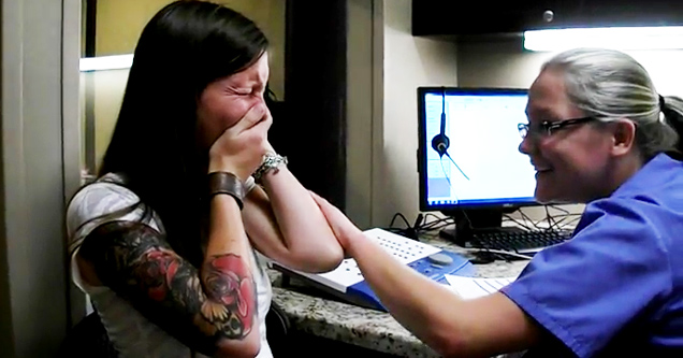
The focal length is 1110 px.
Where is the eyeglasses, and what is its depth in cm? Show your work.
Position in the image: (550, 126)
Edge pixels: (520, 131), (596, 118)
Span in pixels = sqrt((596 - 520)**2 + (131 - 118)**2) = 77 px
True span ~ 16.6 cm
Depth = focal length * true span / span in pixels = 1110 * 16.6 / 77 = 239.3 cm
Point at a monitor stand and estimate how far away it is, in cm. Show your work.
Position in the image: (475, 224)
Edge pixels: (439, 232), (516, 209)
Span in pixels = sqrt((516 - 439)**2 + (232 - 209)**2) = 80 px
True span ~ 24.5 cm
Depth = focal length * true span / span in pixels = 1110 * 24.5 / 80 = 339.9 cm
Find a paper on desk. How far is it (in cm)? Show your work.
Position in the image: (476, 285)
Edge pixels: (447, 286), (516, 277)
Span in pixels = sqrt((516 - 447)**2 + (286 - 277)**2) = 70 px
True span ~ 16.7 cm
Depth = focal length * true span / span in pixels = 1110 * 16.7 / 70 = 264.8 cm
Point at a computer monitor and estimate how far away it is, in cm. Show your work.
Position in the image: (473, 154)
Edge pixels: (461, 88), (487, 227)
Span in pixels = sqrt((487 - 461)**2 + (227 - 88)**2) = 141 px
True span ~ 42.1 cm
Depth = focal length * true span / span in pixels = 1110 * 42.1 / 141 = 331.4 cm
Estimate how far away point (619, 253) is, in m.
2.167
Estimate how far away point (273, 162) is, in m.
2.642
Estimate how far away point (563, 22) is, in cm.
327.5
